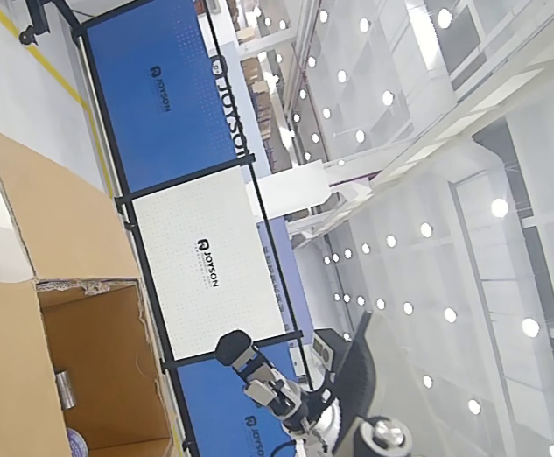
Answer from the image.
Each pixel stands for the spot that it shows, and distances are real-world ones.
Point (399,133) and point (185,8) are 3.42 m apart.
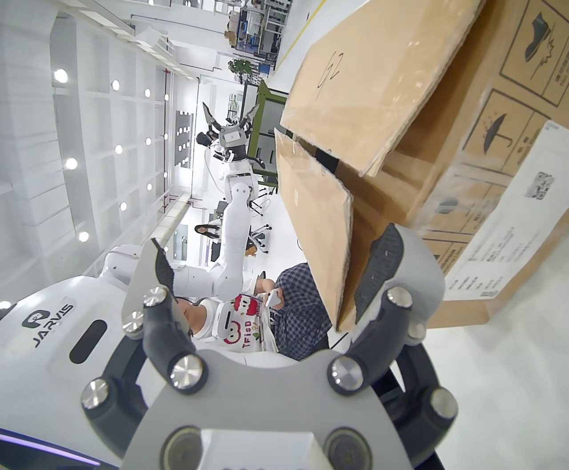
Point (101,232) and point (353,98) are 6.04 m apart.
